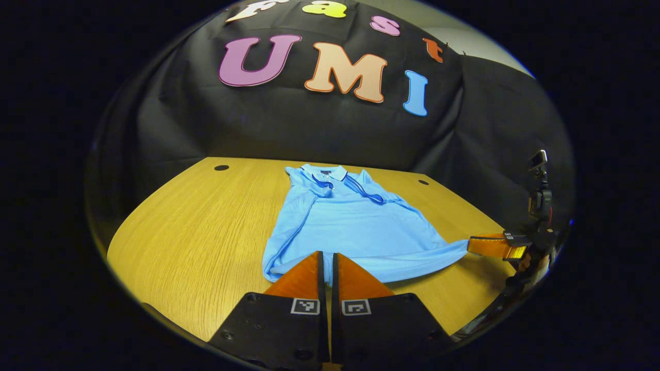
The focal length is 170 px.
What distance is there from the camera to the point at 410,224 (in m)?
0.333

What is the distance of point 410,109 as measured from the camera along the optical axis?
24.12 inches

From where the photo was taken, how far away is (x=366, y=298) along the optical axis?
0.244 feet

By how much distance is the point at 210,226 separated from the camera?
23.5 centimetres

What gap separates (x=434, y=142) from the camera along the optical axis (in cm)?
72.5

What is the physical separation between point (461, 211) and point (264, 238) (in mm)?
598

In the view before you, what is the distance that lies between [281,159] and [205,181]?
1.086 feet

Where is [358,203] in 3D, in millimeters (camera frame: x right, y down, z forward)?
(71, 39, 391)

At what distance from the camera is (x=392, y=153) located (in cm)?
72.1

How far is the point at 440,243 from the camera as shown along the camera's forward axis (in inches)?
10.60

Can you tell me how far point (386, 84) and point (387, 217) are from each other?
0.616 metres

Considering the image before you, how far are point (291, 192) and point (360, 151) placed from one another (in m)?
0.434

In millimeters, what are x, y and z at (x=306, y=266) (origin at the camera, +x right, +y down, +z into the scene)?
(-18, 68, 115)

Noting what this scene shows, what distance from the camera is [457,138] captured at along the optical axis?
66.0 cm

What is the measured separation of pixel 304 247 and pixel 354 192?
0.249 metres

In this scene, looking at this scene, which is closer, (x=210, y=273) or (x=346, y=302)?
(x=346, y=302)

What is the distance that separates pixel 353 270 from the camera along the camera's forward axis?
112 millimetres

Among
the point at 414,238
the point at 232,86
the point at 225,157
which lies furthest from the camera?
the point at 225,157

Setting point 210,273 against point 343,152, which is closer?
point 210,273

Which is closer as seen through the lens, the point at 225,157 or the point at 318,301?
the point at 318,301

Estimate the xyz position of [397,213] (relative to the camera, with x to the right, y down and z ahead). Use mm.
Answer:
(165, 66, 371)

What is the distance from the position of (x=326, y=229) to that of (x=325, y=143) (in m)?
0.461

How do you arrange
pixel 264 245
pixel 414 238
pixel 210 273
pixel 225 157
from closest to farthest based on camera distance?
pixel 210 273, pixel 264 245, pixel 414 238, pixel 225 157
